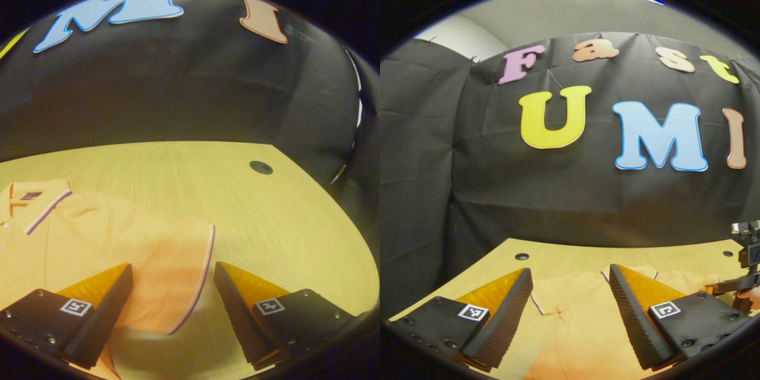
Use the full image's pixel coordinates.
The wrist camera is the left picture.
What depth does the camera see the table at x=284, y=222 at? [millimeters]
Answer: Roughly 212 mm.
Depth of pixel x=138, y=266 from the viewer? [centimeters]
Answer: Roughly 14.5 cm.
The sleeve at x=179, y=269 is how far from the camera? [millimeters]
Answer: Roughly 144 mm.
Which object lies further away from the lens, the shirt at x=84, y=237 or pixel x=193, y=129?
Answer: Pixel x=193, y=129.
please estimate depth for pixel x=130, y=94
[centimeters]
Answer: Roughly 28.0 cm.
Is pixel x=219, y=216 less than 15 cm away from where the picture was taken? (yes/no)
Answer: No.
